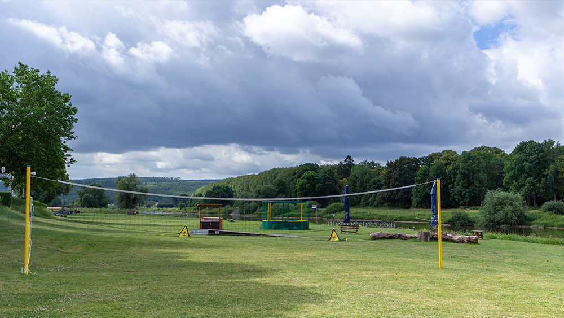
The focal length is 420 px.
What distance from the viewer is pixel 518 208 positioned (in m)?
51.4

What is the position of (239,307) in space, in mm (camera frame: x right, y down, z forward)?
(-736, 2565, 7293)

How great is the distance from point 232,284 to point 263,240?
45.4ft

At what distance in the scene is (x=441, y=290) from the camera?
891 cm

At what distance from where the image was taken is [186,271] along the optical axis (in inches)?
455

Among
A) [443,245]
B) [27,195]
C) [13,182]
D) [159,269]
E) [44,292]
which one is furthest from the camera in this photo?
[13,182]

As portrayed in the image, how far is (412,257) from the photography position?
50.4 feet

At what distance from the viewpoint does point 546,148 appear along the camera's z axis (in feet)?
243

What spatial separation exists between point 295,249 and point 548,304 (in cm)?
1120

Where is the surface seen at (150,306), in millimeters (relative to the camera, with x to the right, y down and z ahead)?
(-2262, 2539, 7246)

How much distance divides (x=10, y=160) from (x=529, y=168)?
7531 centimetres

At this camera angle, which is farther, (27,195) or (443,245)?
(443,245)

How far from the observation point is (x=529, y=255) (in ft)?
57.2

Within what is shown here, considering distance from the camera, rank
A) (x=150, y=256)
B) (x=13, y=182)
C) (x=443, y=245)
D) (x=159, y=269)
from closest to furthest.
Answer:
(x=159, y=269) → (x=150, y=256) → (x=443, y=245) → (x=13, y=182)

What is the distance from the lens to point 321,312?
6.95 meters

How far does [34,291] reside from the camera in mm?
8352

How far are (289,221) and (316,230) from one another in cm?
244

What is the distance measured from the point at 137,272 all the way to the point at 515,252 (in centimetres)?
1558

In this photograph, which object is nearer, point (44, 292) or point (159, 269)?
point (44, 292)

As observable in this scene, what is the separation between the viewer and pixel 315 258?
14.8 meters

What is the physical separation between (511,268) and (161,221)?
45936 millimetres

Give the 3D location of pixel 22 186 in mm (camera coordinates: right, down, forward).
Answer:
(-20609, 2148, 33469)

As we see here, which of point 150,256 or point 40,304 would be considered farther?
point 150,256
